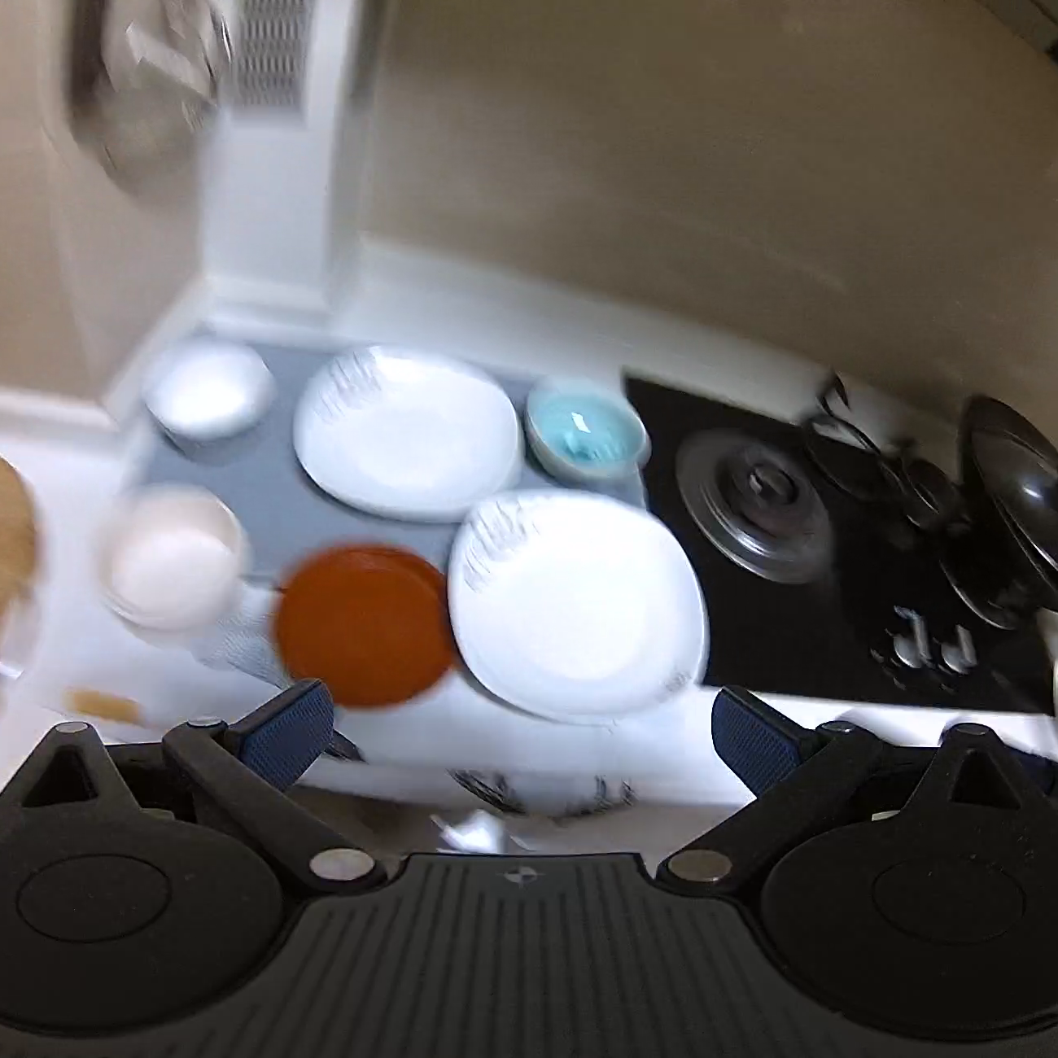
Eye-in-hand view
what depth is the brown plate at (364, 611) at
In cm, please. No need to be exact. 47cm
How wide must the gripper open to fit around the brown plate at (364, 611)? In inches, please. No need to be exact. 5in
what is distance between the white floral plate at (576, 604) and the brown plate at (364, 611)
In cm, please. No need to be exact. 18cm
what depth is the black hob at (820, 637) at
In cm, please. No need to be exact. 58cm
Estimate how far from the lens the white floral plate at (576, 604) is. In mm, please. 531mm
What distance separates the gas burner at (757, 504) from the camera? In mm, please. 615mm
